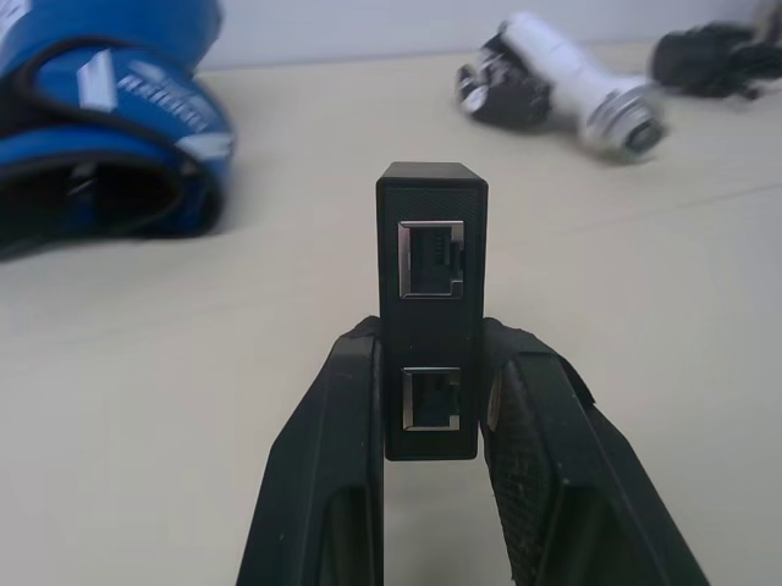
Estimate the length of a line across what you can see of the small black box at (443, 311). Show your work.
True span ≈ 1.8 cm
Opposite edges: (380, 311), (482, 311)
Span in pixels = 482 − 380 = 102 px
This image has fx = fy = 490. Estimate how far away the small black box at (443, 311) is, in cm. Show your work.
Depth = focal length × true span / span in pixels = 490 × 1.8 / 102 = 8.6 cm
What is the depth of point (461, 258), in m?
0.084
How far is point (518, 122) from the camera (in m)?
0.398
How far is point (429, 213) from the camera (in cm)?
8.2
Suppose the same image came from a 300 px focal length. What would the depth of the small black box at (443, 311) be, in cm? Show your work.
Depth = focal length × true span / span in pixels = 300 × 1.8 / 102 = 5.3 cm
